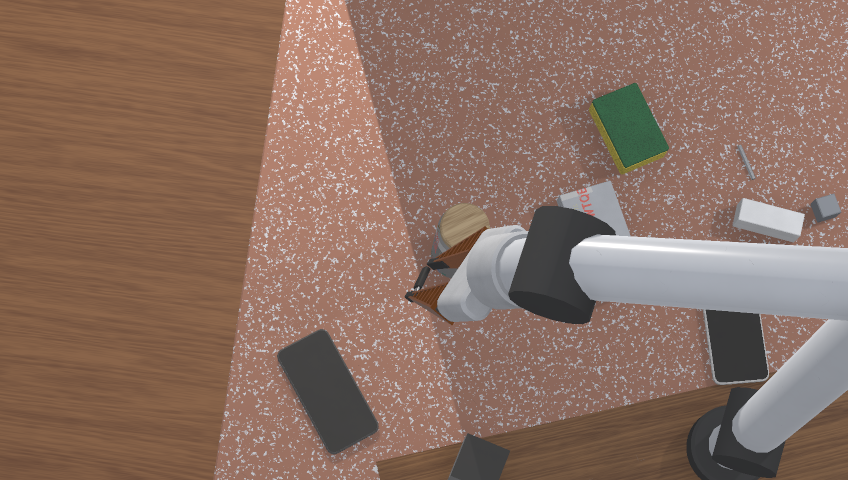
Could you estimate how far the surface at (310, 335) is from the camera? 2.17 m
From where this photo was taken, how far away is the phone near (327, 391)? 2.15 m
Less than 1.5 m between the lens and the block near (768, 220)? no
Need to know how much deeper the surface at (195, 216) is than the sponge near (628, 128). 0.64 m
Estimate the true distance between the block near (768, 220) and the phone near (327, 391). 0.61 m
From this vantage point, how far off is the cube near (825, 208)? 2.24 m
What distance is the surface at (402, 259) from the camera at? 2.21 m
